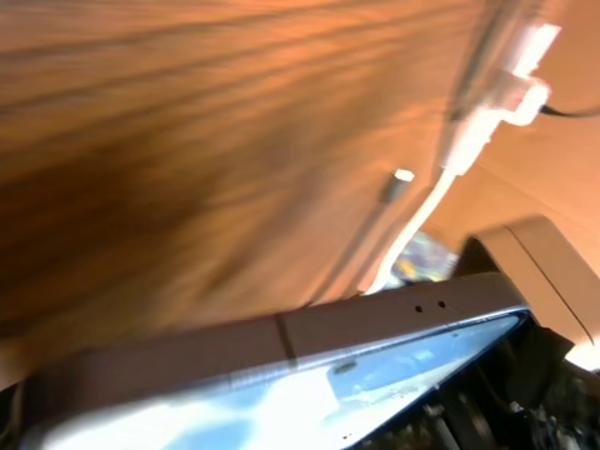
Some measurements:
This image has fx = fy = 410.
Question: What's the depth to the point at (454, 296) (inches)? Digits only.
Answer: 3.4

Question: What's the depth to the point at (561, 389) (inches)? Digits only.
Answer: 2.9

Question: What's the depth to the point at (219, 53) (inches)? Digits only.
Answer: 3.6

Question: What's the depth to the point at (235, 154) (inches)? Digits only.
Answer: 4.8

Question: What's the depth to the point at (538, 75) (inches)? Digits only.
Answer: 29.8

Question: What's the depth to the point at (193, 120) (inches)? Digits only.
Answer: 3.8

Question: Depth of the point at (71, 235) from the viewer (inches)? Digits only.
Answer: 3.4

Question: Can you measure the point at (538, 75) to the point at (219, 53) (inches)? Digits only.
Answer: 33.5

